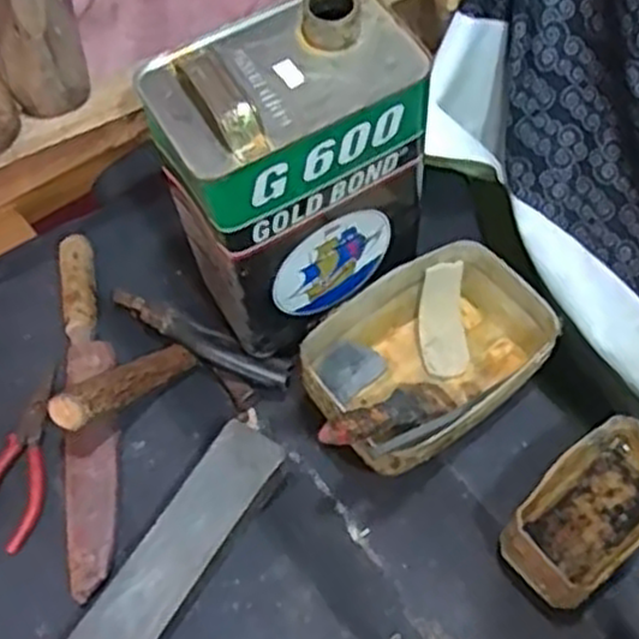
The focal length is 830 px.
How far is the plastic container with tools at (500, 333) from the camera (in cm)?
63.1
